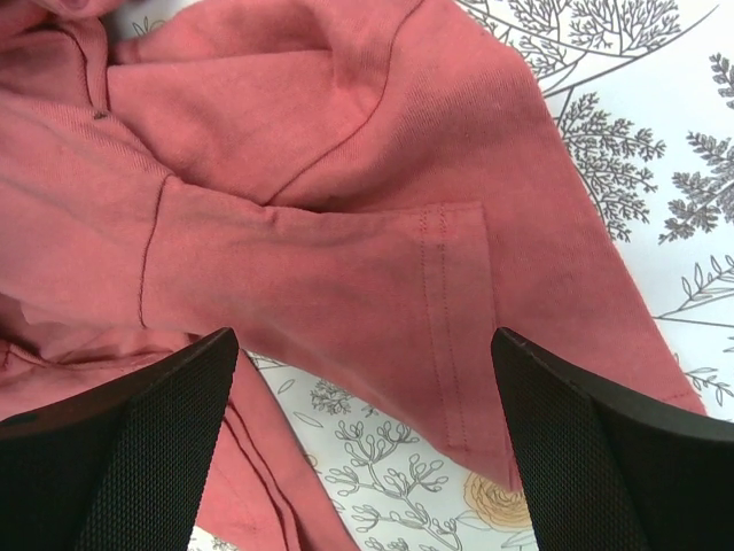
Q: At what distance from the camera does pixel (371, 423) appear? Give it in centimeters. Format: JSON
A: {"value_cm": 19.2}
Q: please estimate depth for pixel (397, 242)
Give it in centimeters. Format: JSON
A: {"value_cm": 15.2}
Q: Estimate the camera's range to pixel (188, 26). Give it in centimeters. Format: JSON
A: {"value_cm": 14.0}
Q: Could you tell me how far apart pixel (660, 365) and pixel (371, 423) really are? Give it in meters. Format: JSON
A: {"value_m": 0.112}
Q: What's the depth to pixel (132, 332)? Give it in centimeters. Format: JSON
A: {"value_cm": 18.7}
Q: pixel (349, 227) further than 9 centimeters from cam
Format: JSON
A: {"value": true}
